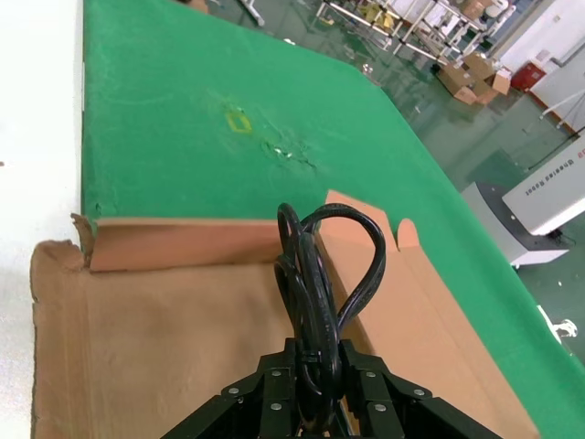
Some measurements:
**Would you say the surface at (309, 202) sits under 0.9 meters away from the camera?**
yes

**Would you say the surface at (324, 36) sits under 1 meter away from the camera?**
no

**Would you say the surface at (32, 238) sits under 0.59 meters away from the camera?**
yes

**Would you say the surface at (282, 159) sits under 0.2 meters away from the camera?**
no

**Would you say the surface at (162, 48) sits under 0.2 meters away from the camera?**
no

